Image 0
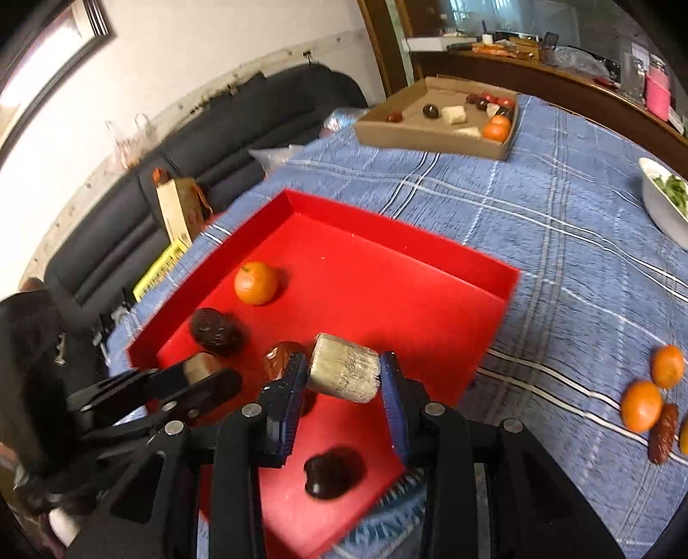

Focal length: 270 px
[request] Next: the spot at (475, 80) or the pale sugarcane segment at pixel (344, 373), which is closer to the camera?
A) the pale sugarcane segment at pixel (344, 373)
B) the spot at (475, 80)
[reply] A
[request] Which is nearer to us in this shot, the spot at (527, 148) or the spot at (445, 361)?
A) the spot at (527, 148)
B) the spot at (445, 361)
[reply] B
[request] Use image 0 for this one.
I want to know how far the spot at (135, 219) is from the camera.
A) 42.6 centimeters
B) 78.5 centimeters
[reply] B
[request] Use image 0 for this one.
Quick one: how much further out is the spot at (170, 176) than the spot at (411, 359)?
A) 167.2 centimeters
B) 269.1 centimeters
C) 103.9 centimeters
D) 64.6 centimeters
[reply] D
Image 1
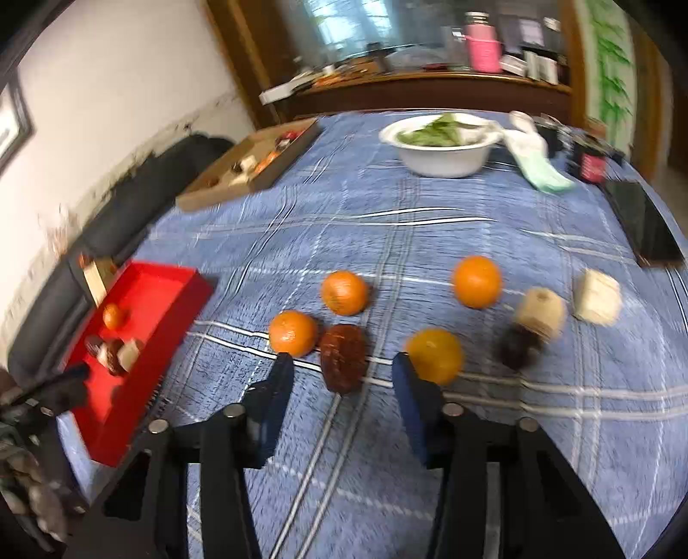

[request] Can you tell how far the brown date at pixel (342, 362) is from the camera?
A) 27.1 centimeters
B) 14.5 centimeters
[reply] B
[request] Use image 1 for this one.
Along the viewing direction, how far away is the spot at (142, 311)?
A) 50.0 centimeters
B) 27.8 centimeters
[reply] B
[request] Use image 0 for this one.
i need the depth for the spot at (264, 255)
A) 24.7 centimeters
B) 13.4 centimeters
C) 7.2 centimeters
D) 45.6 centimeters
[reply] A
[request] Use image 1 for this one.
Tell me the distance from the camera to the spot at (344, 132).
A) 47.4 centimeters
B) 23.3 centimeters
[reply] A
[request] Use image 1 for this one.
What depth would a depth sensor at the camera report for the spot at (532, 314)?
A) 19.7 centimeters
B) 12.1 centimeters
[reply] B
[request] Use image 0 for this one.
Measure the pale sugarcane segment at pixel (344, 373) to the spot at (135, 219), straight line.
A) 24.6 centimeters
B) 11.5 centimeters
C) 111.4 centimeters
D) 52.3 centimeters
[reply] C
